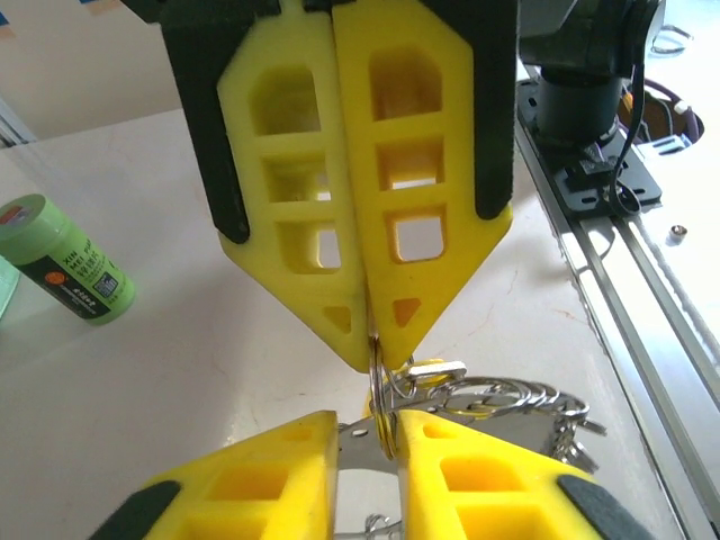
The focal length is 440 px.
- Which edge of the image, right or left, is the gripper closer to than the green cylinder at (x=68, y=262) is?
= right
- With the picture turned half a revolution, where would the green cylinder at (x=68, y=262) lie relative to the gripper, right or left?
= right
